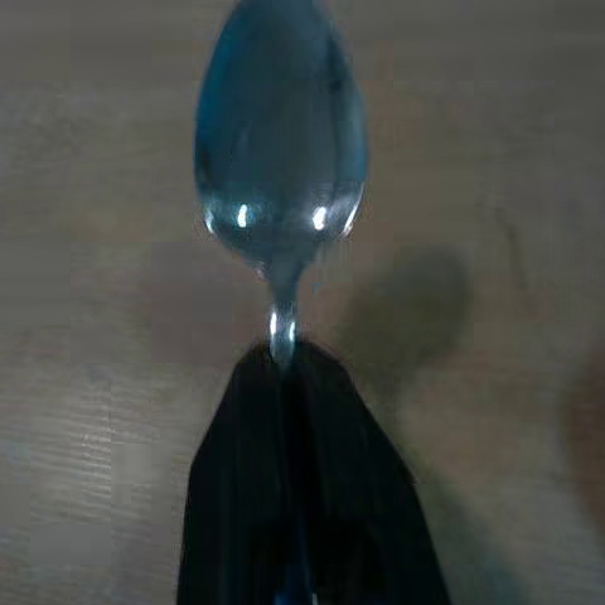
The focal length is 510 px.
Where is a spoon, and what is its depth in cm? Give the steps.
Position in the image: (279, 138)
Opposite edges: (195, 181), (366, 181)
Span in the image = 366 − 195 = 171 px
Physical span ≈ 3.7 cm
Depth = focal length × physical span / span in the image = 510 × 3.7 / 171 = 11.0 cm
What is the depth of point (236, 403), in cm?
8.3
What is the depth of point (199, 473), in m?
0.072
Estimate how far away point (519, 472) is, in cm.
12.2
